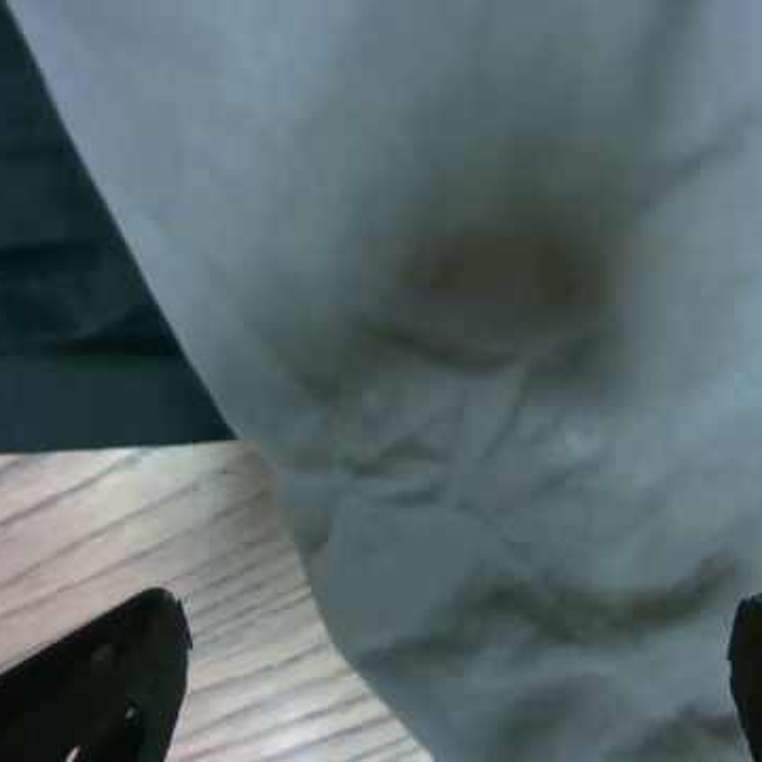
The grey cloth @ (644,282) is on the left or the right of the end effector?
right
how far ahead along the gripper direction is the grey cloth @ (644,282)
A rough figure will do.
roughly 0.05 meters
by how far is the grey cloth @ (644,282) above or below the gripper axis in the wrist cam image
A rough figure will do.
0.03 meters up
